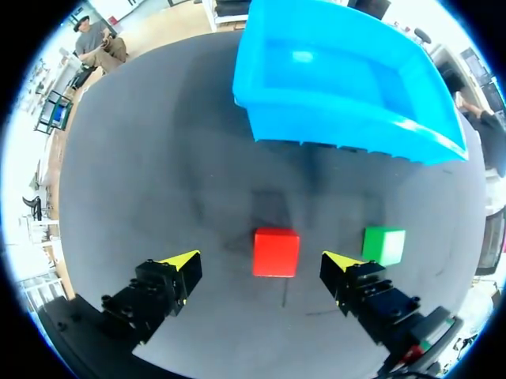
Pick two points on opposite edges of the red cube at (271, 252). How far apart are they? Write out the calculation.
Actual size ≈ 3.0 cm
Opposite edges: (252, 251), (298, 254)
Size in the image = sqrt((298 - 252)^2 + (254 - 251)^2) = 46 px
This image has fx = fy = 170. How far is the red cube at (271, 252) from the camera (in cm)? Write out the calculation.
Distance = focal length * actual size / size in the image = 170 * 3.0 / 46 = 11.1 cm
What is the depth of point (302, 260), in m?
0.128
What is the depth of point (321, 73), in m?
0.134
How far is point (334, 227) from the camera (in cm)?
12.9
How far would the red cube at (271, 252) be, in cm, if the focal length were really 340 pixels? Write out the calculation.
Distance = focal length * actual size / size in the image = 340 * 3.0 / 46 = 22.2 cm
